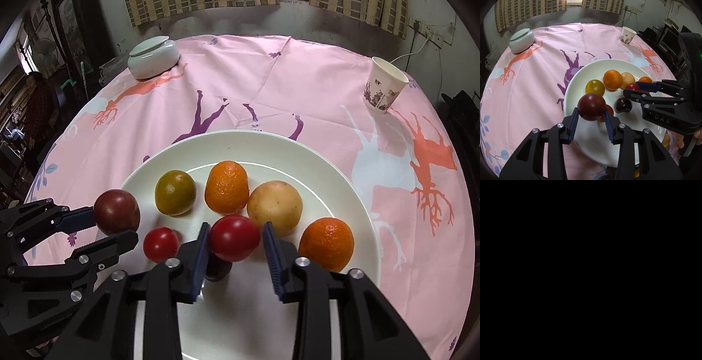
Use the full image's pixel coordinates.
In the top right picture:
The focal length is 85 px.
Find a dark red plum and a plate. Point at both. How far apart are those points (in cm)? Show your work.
Dark red plum: at (591, 108), depth ≈ 9.6 cm
Plate: at (598, 66), depth ≈ 20.6 cm
Difference across the image ≈ 7.8 cm
Depth difference = 20.6 - 9.6 = 11.0 cm
Distance = √(difference across the image² + depth difference²) = √(7.8² + 11.0²) = 13.5 cm
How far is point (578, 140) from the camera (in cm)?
11.3
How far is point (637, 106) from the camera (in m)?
0.18
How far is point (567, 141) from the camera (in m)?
0.06
